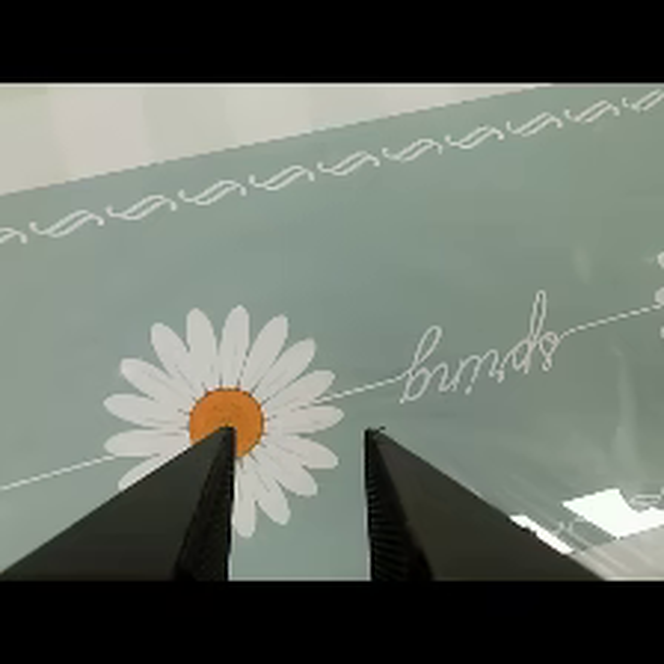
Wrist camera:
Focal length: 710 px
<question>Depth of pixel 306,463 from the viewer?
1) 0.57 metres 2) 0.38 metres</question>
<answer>2</answer>
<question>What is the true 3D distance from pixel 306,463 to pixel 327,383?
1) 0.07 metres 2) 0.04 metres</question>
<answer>2</answer>
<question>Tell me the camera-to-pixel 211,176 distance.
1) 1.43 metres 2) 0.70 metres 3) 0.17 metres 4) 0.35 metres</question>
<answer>4</answer>
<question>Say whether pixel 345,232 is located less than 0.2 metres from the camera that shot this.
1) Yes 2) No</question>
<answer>2</answer>
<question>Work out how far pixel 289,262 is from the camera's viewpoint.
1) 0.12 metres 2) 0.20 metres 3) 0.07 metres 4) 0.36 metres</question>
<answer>4</answer>
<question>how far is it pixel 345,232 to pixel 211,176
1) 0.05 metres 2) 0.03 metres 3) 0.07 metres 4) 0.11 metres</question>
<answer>3</answer>
